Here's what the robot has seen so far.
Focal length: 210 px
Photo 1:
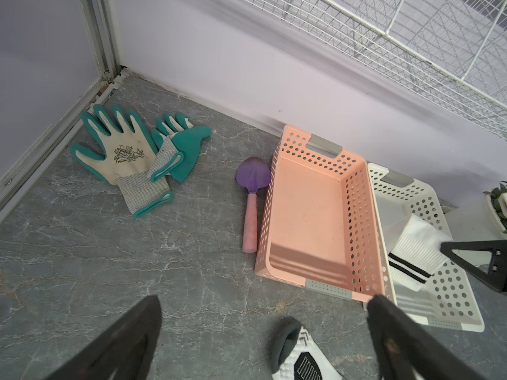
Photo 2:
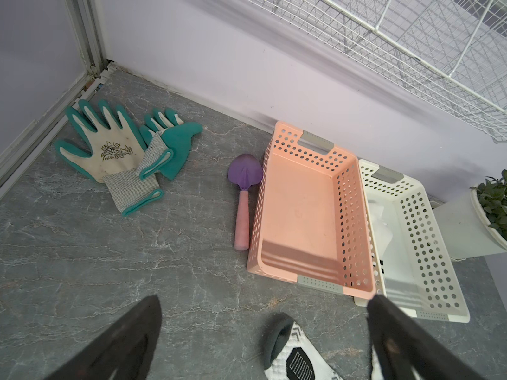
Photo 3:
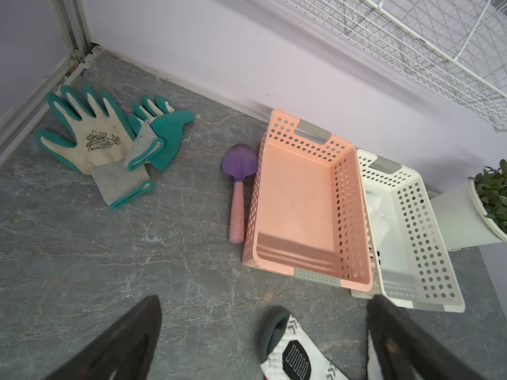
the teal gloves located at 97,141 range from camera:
0.350 m
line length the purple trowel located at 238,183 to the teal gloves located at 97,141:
0.237 m
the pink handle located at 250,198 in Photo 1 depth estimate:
0.412 m
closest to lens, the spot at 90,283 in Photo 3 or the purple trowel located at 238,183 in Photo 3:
the spot at 90,283 in Photo 3
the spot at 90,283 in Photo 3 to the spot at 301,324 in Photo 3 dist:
0.318 m
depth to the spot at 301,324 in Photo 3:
0.359 m
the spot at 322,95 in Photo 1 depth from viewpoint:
0.489 m
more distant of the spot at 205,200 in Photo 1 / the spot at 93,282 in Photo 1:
the spot at 205,200 in Photo 1
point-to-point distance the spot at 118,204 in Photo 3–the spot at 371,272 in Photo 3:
0.429 m
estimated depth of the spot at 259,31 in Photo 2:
0.411 m
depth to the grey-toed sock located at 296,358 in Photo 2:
0.318 m
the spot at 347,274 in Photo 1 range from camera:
0.424 m
